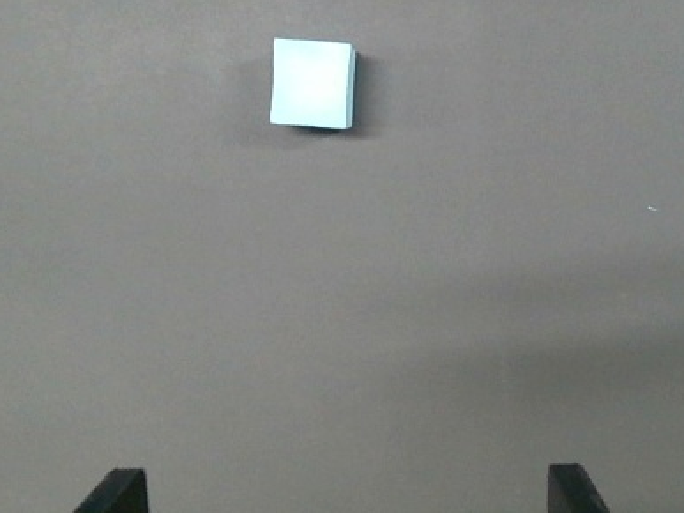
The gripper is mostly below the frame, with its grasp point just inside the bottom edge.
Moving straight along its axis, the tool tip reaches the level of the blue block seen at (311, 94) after 35.9 cm.
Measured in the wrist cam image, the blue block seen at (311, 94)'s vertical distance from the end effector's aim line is 14.8 cm up.
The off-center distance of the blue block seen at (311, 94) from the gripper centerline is 5.2 cm left.
